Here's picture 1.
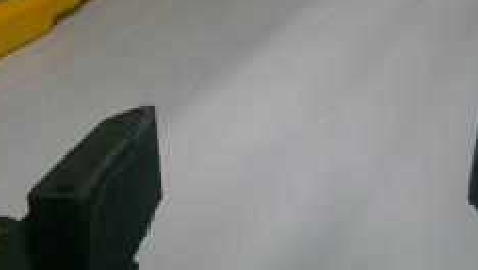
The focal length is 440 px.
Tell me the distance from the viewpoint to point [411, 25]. 31.7 centimetres
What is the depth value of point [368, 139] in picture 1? 24.5 centimetres
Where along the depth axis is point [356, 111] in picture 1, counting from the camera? 26.0 centimetres
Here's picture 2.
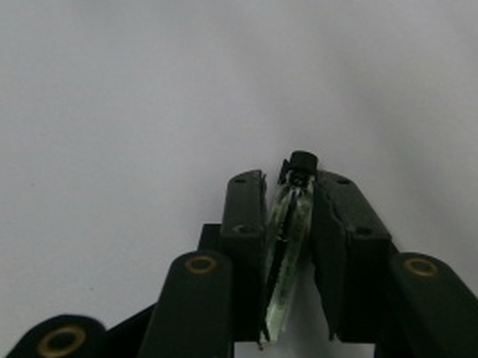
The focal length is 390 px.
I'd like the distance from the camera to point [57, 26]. 13.9 centimetres
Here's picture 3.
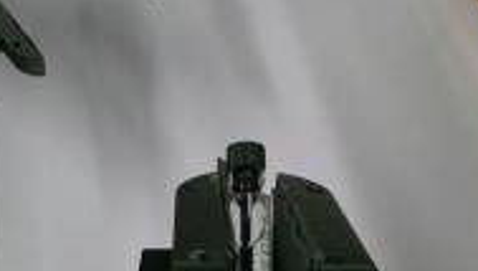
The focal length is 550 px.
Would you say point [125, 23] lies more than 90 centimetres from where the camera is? Nope
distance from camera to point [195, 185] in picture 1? 22.4 centimetres
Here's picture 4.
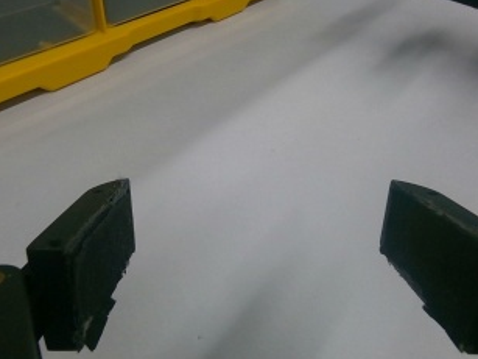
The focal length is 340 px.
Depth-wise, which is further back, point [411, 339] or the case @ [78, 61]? The case @ [78, 61]
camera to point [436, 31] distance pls 42.1 centimetres
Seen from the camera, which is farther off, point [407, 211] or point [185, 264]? Point [185, 264]
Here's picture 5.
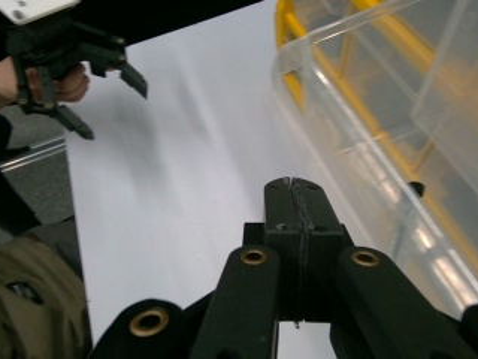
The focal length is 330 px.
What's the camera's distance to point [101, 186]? 44.7 centimetres
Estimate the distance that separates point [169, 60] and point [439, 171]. 45.6 centimetres
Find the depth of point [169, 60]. 55.0 centimetres
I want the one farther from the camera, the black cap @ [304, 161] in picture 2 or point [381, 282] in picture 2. The black cap @ [304, 161] in picture 2
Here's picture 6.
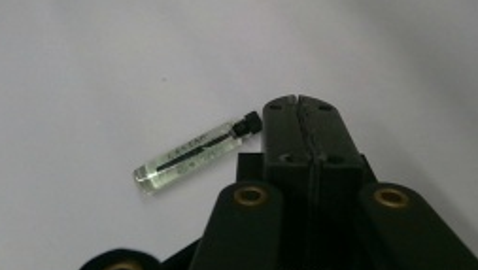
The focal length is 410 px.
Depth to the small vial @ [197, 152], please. 16.4 centimetres
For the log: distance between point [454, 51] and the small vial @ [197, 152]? 10.8 centimetres
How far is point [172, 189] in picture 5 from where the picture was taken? 43.0 centimetres
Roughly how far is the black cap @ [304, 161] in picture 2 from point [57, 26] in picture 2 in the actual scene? 10.5 centimetres
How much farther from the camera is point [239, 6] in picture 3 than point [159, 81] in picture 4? 10.6 centimetres
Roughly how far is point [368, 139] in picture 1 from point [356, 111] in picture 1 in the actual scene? 2.2 centimetres
